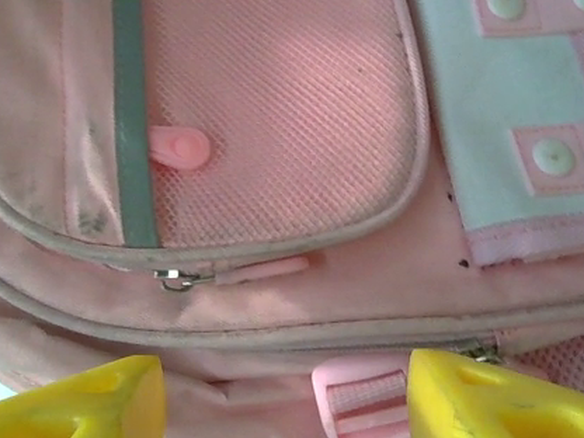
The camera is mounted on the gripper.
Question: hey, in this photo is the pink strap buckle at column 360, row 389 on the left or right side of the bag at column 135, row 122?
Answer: right

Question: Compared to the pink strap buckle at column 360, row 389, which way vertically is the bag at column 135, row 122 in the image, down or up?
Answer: up

